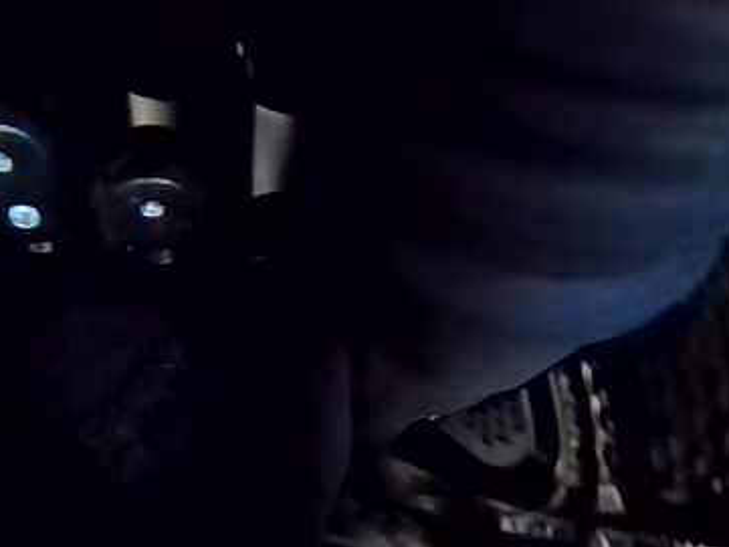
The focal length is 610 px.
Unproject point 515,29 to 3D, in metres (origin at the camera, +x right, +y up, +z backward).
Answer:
(0.018, 0.029, -0.079)

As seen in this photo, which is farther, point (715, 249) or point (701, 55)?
point (715, 249)

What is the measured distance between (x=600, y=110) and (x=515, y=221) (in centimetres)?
1.7

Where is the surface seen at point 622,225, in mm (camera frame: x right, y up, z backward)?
(31, 6, -78)

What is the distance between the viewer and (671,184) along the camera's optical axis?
7.2 centimetres

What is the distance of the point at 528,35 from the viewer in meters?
0.078

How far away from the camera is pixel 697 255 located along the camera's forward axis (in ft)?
0.274

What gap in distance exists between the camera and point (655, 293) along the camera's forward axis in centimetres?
9.0

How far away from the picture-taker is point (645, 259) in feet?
0.277

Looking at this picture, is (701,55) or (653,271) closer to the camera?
(701,55)

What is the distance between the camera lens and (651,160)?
6.9cm

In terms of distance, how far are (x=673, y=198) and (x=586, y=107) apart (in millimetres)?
14

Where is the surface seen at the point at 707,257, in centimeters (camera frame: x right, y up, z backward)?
(4.5, 0.2, -8.7)

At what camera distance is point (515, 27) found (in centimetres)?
7.9

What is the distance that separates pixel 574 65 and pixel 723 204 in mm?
23

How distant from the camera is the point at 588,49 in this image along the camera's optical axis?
2.91 inches

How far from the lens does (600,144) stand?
0.069m

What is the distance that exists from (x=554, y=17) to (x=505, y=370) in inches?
2.00

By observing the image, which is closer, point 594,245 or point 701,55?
point 701,55

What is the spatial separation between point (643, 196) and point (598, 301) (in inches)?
0.82
